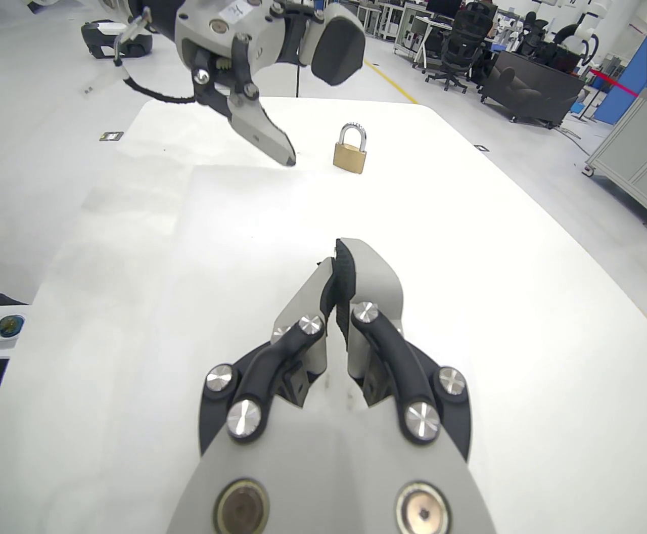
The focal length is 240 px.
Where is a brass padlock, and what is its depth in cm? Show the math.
Location: (349, 158)
Edge pixels: (335, 143), (364, 149)
Apparent size = √((364 − 335)² + (149 − 143)²) = 30 px
True size ≈ 4.2 cm
Depth = focal length × true size ÷ apparent size = 240 × 4.2 ÷ 30 = 33.6 cm
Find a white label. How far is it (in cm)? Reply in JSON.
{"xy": [236, 13], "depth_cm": 15.0}
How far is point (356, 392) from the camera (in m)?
0.163
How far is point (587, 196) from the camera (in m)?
2.012
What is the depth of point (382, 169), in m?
0.365
